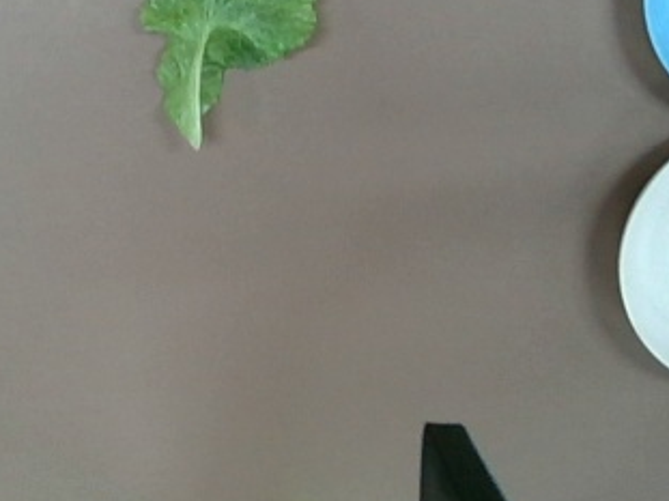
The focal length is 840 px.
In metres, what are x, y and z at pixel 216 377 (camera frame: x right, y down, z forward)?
(-0.101, 0.106, 0.712)

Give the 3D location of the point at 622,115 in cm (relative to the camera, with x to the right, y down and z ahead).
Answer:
(22.6, -10.9, 68.3)

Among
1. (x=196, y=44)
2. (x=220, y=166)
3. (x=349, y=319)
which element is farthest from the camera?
(x=349, y=319)

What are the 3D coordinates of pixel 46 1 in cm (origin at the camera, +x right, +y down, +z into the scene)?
(-22.1, -19.1, 60.4)

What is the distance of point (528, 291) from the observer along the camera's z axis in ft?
2.360

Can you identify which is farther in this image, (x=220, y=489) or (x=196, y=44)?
(x=220, y=489)

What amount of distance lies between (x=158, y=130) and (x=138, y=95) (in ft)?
0.102

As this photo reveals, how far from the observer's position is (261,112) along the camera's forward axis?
2.132 feet

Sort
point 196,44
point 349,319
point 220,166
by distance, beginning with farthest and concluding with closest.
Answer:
point 349,319 > point 220,166 > point 196,44

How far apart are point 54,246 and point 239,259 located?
152 mm

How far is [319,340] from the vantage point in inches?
28.04

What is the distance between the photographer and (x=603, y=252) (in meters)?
0.717

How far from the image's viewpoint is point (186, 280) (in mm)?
684

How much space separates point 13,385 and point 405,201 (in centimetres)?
36.3

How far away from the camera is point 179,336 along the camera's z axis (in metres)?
0.698

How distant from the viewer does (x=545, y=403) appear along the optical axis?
0.751 m

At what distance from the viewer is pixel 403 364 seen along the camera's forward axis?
0.727 metres

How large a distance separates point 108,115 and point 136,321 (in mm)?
174

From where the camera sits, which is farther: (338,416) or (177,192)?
(338,416)

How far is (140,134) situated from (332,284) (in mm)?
199

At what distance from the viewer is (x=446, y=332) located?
28.43 inches

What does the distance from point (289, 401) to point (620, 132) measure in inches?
13.69

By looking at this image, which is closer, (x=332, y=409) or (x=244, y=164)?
(x=244, y=164)
